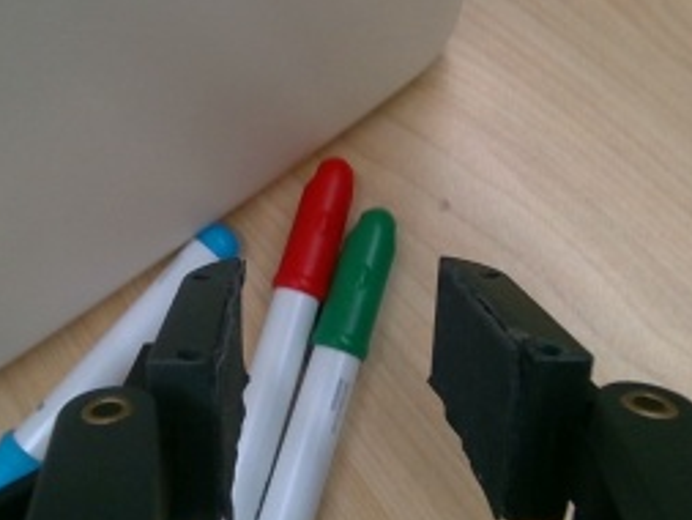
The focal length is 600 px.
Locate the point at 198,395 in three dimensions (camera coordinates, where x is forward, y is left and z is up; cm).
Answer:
(7.1, 1.8, -1.7)

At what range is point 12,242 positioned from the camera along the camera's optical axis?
0.130m

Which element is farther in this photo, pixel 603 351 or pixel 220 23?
pixel 603 351

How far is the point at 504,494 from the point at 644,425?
2.0cm

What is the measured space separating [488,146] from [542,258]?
4.2 centimetres

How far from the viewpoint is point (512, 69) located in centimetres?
21.6

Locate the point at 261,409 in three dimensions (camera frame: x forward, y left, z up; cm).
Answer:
(16.9, 2.5, -4.3)

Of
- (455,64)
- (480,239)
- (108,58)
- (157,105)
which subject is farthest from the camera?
(455,64)

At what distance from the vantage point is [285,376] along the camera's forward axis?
6.80 inches

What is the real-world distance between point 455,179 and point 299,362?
8.1 cm

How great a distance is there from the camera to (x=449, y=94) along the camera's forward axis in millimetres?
214

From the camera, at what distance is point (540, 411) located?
0.075 meters

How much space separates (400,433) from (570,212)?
90 mm

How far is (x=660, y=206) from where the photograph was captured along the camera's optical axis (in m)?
0.199

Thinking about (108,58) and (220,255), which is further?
(220,255)

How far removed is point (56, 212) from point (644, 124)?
0.609 feet

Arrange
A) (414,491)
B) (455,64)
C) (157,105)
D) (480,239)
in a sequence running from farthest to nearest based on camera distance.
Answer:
(455,64) > (480,239) > (414,491) > (157,105)

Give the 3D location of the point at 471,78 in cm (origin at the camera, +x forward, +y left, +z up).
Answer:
(21.5, -4.4, 6.4)

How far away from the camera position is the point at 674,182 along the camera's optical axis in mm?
202

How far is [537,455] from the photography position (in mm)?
77

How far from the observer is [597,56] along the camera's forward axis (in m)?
0.217

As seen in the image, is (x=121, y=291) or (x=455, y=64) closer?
(x=121, y=291)

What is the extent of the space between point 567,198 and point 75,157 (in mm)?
151
